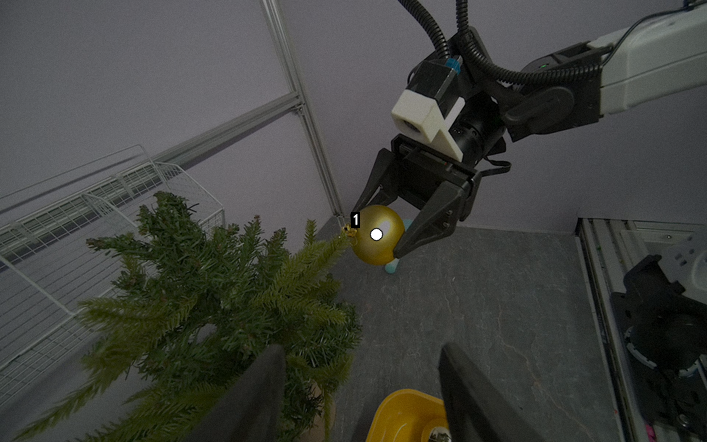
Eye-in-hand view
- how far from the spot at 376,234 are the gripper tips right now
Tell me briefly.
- The spot at 376,234 sits 139mm from the gripper's fingertips.
